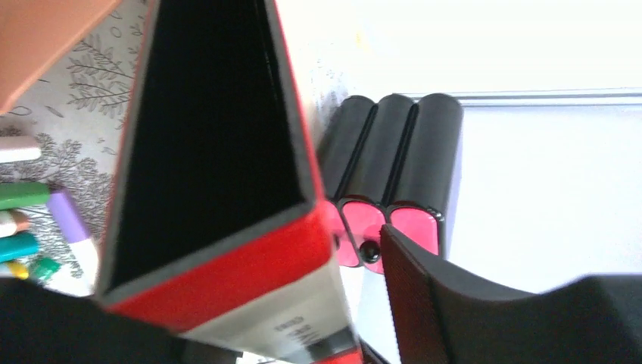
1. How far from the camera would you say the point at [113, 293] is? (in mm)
44 mm
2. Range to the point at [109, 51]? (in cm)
20.1 cm
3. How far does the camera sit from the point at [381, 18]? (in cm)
56.4 cm
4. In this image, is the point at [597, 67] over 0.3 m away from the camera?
yes
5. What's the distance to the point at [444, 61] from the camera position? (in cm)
65.8 cm
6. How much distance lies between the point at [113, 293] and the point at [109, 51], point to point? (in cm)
21.3 cm
